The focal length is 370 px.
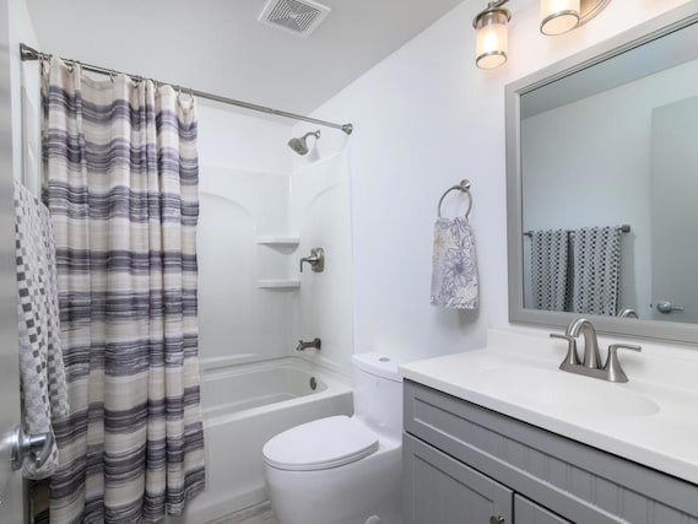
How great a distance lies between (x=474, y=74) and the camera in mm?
1578

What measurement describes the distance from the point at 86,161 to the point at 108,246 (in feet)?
1.25

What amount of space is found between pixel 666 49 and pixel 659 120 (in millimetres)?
199

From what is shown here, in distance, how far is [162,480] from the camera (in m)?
1.65

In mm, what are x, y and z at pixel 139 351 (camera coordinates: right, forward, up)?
(-940, 1615, -401)

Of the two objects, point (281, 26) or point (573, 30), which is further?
point (281, 26)

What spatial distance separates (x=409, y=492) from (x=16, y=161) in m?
1.78

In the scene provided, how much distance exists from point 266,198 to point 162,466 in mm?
1926

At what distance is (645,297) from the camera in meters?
1.14

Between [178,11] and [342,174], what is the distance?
1.20m

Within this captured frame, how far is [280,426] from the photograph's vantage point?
6.54ft

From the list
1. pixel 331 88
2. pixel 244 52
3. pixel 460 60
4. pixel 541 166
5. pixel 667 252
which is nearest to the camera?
pixel 667 252

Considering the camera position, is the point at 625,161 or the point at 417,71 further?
the point at 417,71

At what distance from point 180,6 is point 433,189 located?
138 cm

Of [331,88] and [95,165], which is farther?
[331,88]

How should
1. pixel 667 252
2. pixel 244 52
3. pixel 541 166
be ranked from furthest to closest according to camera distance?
1. pixel 244 52
2. pixel 541 166
3. pixel 667 252

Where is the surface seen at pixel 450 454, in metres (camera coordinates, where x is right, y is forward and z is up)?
(0.30, 1.07, -0.56)

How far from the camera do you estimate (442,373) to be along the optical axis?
1.15 m

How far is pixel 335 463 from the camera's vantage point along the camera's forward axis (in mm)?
1428

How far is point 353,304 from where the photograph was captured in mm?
2345

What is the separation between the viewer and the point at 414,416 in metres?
1.20

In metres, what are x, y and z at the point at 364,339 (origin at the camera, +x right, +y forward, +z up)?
(0.10, 2.24, -0.47)

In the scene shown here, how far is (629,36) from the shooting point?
114 centimetres
